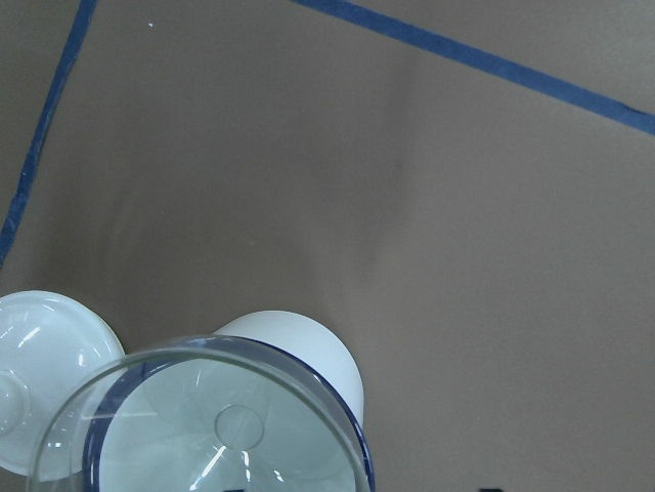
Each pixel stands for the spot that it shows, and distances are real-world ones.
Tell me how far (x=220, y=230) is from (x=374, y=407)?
0.133m

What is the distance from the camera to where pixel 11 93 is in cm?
28.2

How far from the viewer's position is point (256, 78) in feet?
0.871

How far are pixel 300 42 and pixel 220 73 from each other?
0.157ft

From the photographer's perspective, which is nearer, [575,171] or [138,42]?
[575,171]

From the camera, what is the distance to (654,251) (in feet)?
0.813

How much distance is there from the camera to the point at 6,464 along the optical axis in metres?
0.265

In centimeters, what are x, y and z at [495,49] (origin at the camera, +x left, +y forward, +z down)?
(-8.9, 25.1, -10.5)

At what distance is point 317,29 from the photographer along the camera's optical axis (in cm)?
26.0

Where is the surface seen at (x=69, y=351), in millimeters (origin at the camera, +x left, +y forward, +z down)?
(142, 260, 56)

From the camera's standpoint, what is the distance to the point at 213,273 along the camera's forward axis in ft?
0.899

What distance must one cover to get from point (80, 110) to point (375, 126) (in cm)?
17.2

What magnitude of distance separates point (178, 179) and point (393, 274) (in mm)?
134

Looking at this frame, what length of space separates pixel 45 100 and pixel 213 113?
103 mm

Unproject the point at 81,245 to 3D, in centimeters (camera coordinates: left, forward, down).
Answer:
(14.6, 28.2, -0.2)

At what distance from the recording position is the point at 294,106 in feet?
0.866

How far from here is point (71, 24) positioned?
276 millimetres

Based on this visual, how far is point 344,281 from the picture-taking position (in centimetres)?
26.6

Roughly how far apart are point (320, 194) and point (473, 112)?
0.093m
